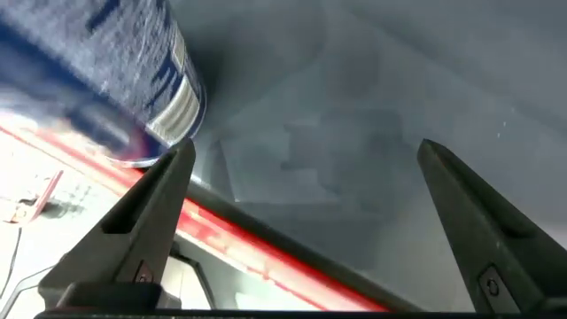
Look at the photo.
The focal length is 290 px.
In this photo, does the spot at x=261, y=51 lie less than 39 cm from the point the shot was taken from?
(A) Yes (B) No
A
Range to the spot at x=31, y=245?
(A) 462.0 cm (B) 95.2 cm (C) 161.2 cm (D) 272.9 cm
B
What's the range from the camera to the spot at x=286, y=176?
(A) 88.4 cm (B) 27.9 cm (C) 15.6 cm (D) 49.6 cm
C
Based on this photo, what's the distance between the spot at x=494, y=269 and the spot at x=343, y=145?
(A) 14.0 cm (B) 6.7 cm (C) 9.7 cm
C
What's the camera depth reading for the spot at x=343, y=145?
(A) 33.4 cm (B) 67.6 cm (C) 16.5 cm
C
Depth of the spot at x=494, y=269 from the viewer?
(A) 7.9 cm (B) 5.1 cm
A
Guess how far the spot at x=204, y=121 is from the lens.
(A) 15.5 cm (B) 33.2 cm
A
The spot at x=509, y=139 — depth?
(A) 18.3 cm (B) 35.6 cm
A
